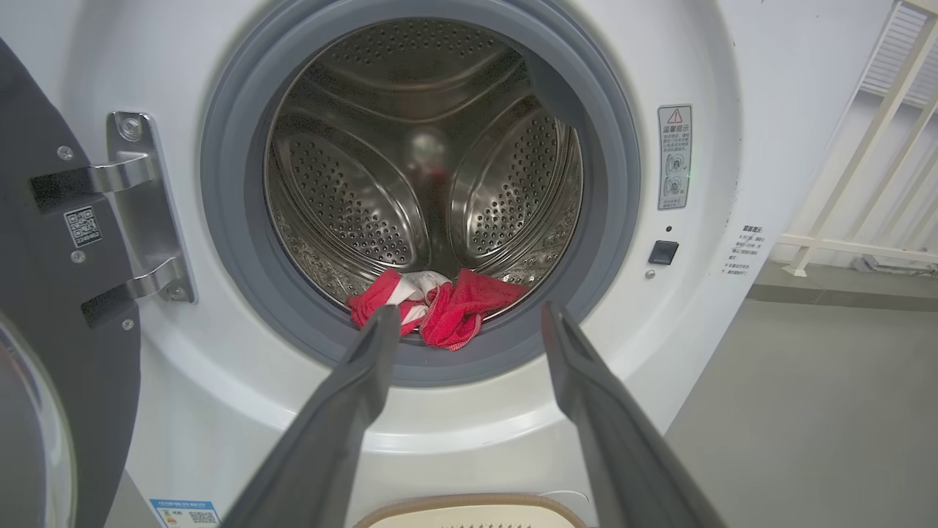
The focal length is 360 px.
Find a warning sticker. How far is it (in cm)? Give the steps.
Position in the image: (676, 130)
Opposite edges: (675, 106), (675, 207)
Apparent span = 207 - 106 = 101 px
Real span: about 8.1 cm
Distance from the camera = focal length * real span / apparent span = 360 * 8.1 / 101 = 28.9 cm
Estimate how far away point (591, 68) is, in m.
0.240
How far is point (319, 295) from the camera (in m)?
0.378
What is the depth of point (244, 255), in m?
0.275
